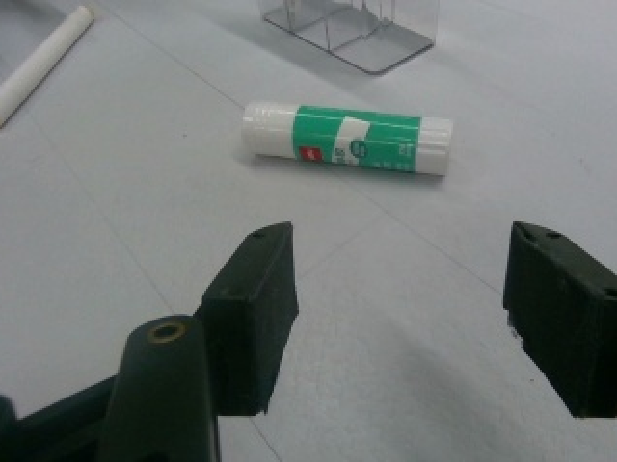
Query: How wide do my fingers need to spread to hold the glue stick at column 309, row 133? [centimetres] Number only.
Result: 2.3
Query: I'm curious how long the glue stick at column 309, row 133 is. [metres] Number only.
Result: 0.094
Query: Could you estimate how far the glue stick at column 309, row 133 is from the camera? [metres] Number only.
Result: 0.188
